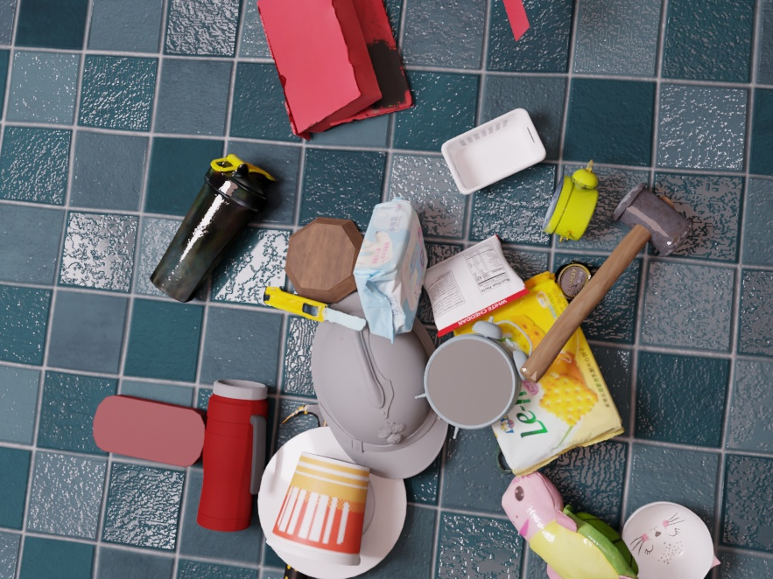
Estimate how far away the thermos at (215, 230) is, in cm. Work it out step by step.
Opposite edges: (249, 163), (176, 299)
True size across the line of sight: about 22.4 cm
Size in pixels = sqrt((249 - 176)^2 + (299 - 163)^2) = 154 px
Focal length: about 800 px
Distance from the camera = focal length * true size / size in pixels = 800 * 22.4 / 154 = 116.4 cm
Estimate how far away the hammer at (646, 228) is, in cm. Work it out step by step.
Opposite edges: (679, 212), (520, 372)
True size across the line of sight: about 29.2 cm
Size in pixels = sqrt((679 - 520)^2 + (372 - 212)^2) = 226 px
Distance from the camera = focal length * true size / size in pixels = 800 * 29.2 / 226 = 103.4 cm
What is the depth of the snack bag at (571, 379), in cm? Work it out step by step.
Opposite edges: (527, 279), (597, 443)
True size across the line of sight: about 23.9 cm
Size in pixels = sqrt((597 - 527)^2 + (443 - 279)^2) = 178 px
Distance from the camera = focal length * true size / size in pixels = 800 * 23.9 / 178 = 107.4 cm
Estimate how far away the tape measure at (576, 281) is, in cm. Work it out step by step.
Opposite edges: (596, 267), (568, 300)
True size across the line of sight: about 6.0 cm
Size in pixels = sqrt((596 - 568)^2 + (300 - 267)^2) = 43 px
Distance from the camera = focal length * true size / size in pixels = 800 * 6.0 / 43 = 111.6 cm
